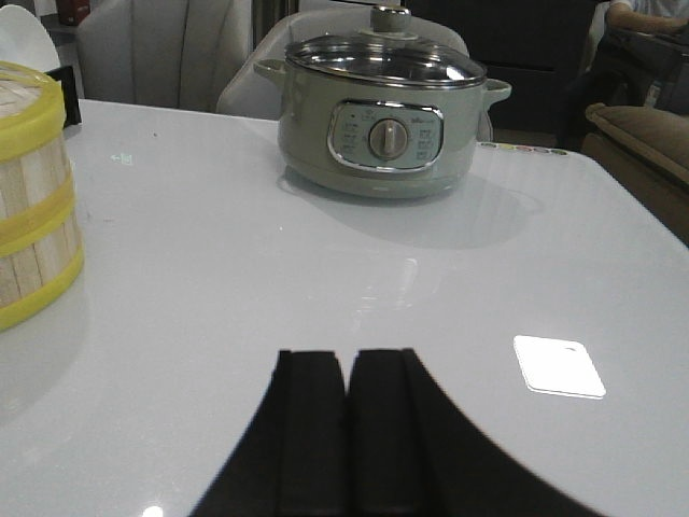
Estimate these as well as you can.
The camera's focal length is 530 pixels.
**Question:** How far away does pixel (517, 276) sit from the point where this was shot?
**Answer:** 50.0 cm

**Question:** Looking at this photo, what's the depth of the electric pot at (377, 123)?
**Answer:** 54.4 cm

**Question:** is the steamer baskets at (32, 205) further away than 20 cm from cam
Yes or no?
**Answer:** Yes

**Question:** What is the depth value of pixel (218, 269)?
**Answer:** 46.2 cm

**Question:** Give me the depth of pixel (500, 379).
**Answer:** 37.2 cm

